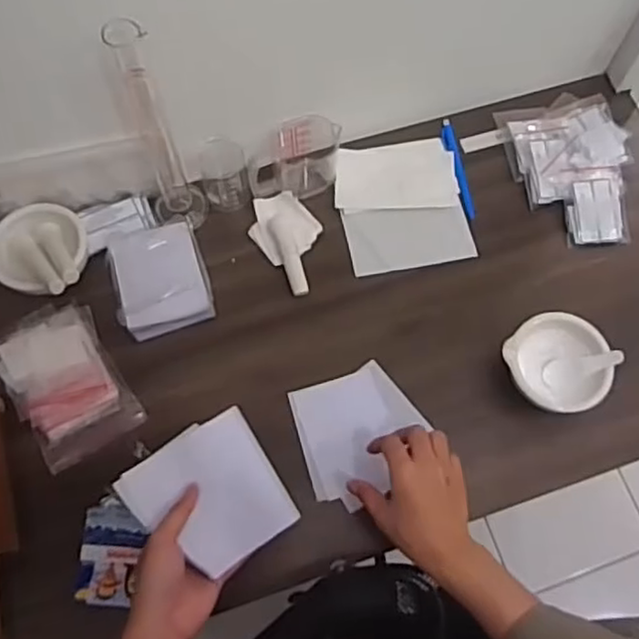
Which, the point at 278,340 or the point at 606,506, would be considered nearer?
the point at 278,340

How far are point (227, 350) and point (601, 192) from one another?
461 millimetres

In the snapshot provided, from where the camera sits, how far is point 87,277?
0.72 meters

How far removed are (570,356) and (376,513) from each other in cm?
27.1

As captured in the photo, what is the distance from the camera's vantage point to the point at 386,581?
2.062ft

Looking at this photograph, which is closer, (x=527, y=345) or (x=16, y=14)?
(x=16, y=14)

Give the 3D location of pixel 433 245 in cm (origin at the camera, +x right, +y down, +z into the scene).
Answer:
(13.1, -8.5, 75.6)

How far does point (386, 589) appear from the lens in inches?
24.52

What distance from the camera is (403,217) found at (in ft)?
2.52

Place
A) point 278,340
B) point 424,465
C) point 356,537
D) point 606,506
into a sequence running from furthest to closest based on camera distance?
point 606,506 → point 278,340 → point 356,537 → point 424,465

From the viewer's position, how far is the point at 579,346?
692mm

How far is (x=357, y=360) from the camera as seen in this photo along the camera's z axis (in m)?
0.71

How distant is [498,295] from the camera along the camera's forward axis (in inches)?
29.62

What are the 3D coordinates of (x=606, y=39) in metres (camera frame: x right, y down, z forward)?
(0.351, -0.342, 0.788)

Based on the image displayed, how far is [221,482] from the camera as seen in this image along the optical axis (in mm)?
585

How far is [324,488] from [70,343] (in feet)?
0.97

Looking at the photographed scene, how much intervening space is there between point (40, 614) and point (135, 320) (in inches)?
11.13

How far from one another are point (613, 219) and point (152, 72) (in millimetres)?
538

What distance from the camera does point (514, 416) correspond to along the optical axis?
70.6 cm

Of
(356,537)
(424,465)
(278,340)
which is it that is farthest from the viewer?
(278,340)

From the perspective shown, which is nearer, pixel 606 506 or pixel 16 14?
pixel 16 14

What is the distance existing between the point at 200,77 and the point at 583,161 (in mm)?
450

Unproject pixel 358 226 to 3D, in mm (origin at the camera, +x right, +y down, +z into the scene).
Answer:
(46, -108, 764)
